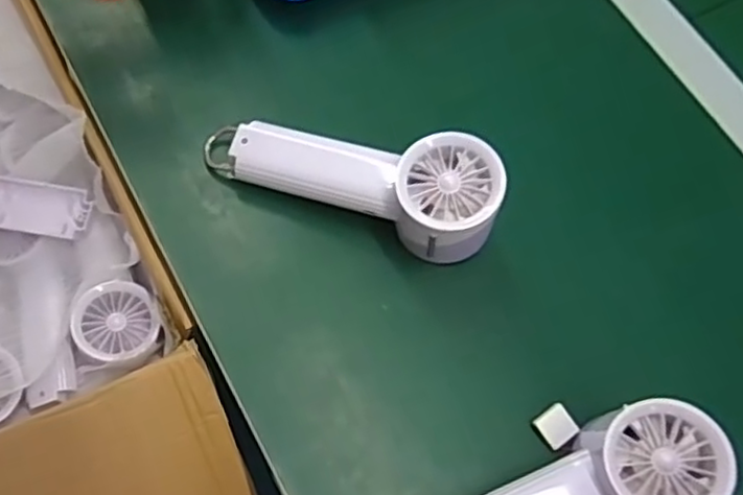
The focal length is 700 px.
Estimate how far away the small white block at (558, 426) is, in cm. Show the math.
Opposite edges: (544, 411), (568, 442)
True size ~ 2.3 cm
Size in the image = sqrt((568 - 544)**2 + (442 - 411)**2) = 39 px
Depth = focal length * true size / size in the image = 700 * 2.3 / 39 = 41.3 cm
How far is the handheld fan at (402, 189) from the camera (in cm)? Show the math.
Opposite edges: (217, 131), (485, 243)
True size ~ 18.5 cm
Size in the image = sqrt((485 - 217)**2 + (243 - 131)**2) = 290 px
Depth = focal length * true size / size in the image = 700 * 18.5 / 290 = 44.7 cm
